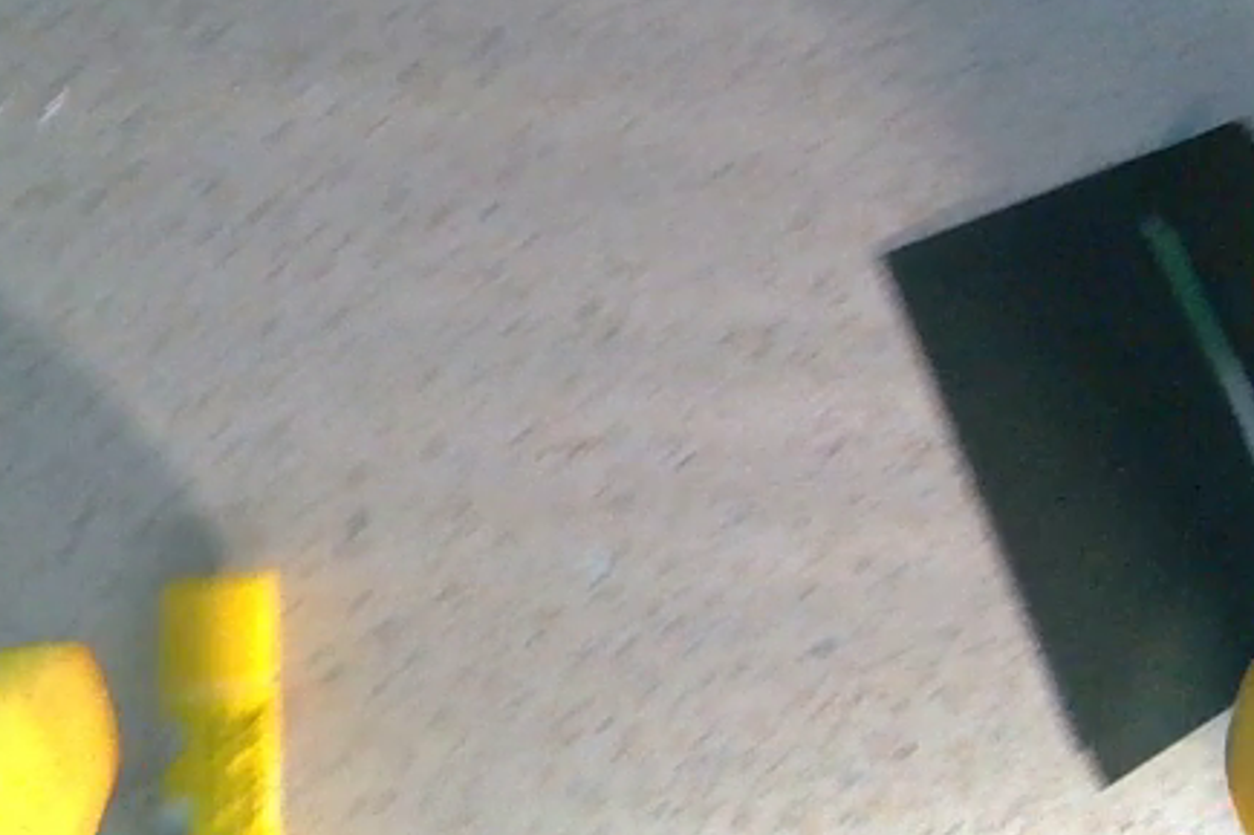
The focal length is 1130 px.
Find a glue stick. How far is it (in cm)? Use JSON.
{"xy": [223, 691], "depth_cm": 24.7}
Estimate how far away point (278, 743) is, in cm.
27.2
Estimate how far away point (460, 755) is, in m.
0.285
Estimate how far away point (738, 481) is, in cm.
32.4
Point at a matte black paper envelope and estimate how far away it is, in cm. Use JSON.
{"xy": [1174, 374], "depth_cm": 37.9}
